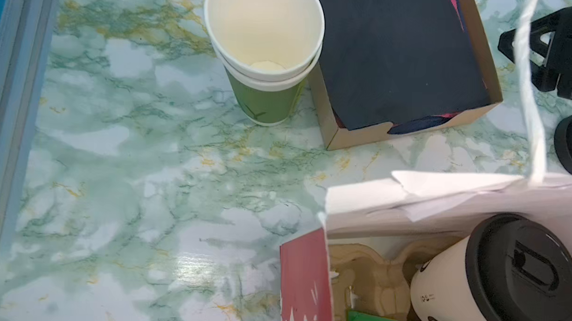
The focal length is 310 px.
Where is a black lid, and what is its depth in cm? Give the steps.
Pixel: (521, 268)
Edges: (476, 304), (570, 255)
Span in the image = sqrt((570 - 476)^2 + (304 - 255)^2) = 106 px
Real span: about 7.5 cm
Distance = focal length * real span / span in the image = 310 * 7.5 / 106 = 21.9 cm
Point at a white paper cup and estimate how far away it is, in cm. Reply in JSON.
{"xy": [263, 14], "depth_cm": 27.0}
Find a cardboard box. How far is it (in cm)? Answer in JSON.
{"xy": [338, 136], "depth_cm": 32.8}
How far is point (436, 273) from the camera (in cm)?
27.0
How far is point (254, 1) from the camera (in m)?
0.258
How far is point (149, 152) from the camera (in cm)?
32.2
